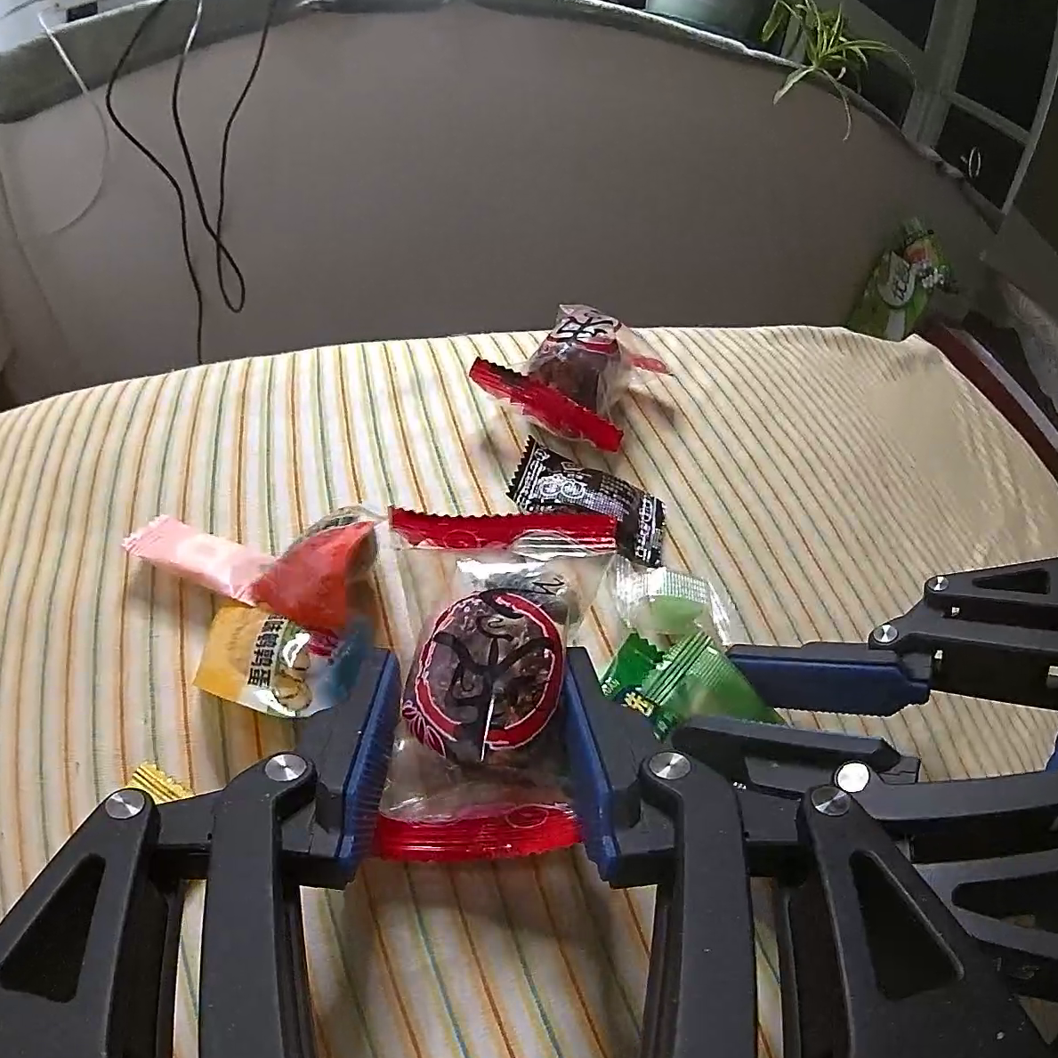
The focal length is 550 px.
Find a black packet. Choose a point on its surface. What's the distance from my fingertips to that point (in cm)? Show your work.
Where the fingertips would meet: at (476, 665), depth ≈ 13.1 cm
Black packet: at (549, 480), depth ≈ 16.8 cm
Ahead = object depth - fingertip depth = 16.8 - 13.1 = 3.7 cm
Right of the fingertips ≈ 2.2 cm
Down from the fingertips ≈ -4.8 cm
Distance = √(ahead² + right² + down²) = √(3.7² + 2.2² + (-4.8)²) = 6.4 cm
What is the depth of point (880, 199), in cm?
53.3
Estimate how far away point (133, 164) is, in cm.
33.0
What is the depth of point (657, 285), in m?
0.59
